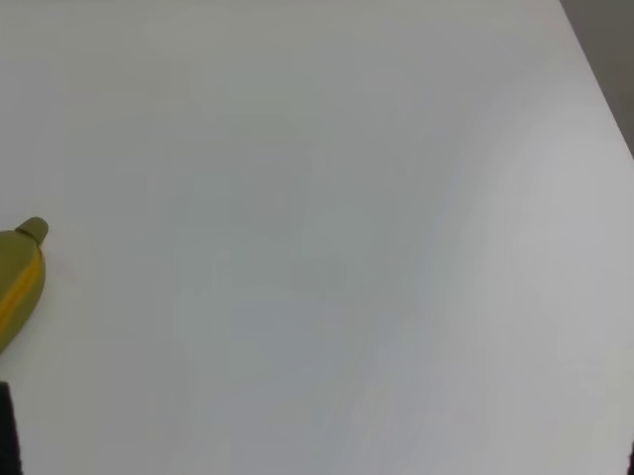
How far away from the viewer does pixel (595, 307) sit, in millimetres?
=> approximately 475 mm
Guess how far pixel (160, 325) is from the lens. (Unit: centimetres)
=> approximately 46.5 cm
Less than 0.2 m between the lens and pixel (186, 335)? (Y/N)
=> N
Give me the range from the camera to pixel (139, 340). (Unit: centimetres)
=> approximately 45.8 cm
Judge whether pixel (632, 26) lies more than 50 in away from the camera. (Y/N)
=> N
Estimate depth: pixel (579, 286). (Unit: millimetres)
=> approximately 485 mm
